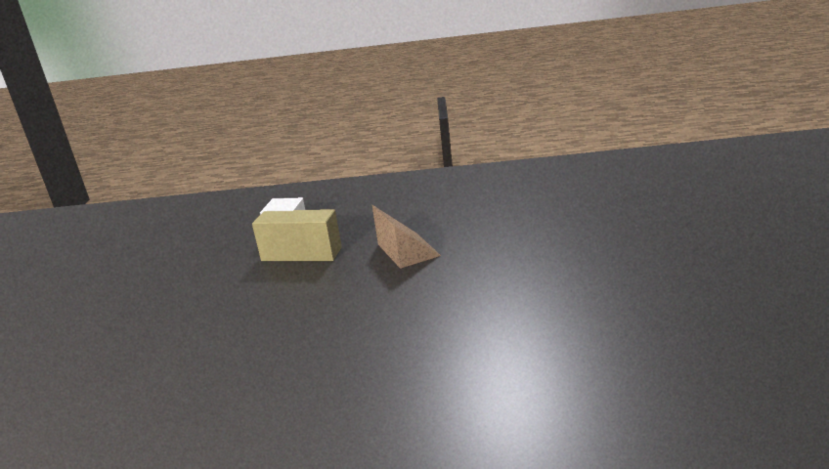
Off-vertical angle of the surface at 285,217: 89°
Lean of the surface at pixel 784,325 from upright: 90°
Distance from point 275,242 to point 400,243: 118 mm
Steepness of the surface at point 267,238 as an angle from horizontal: 90°
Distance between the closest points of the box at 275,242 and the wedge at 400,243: 34 mm
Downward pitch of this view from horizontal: 26°
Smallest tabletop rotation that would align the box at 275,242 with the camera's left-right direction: 12°
